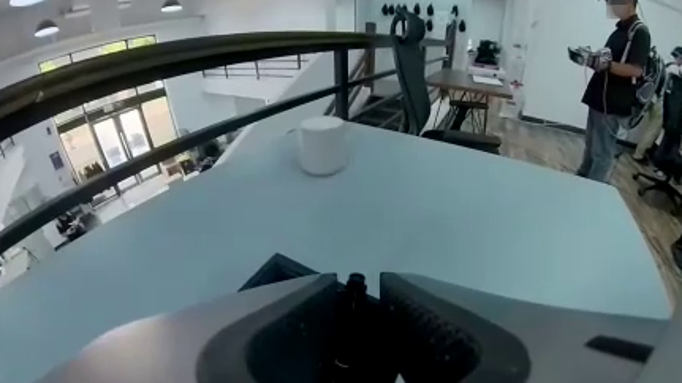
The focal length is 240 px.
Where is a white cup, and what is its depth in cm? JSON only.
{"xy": [323, 133], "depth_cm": 41.7}
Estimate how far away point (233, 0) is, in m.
4.959
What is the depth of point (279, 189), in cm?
41.6
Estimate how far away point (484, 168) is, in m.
0.486
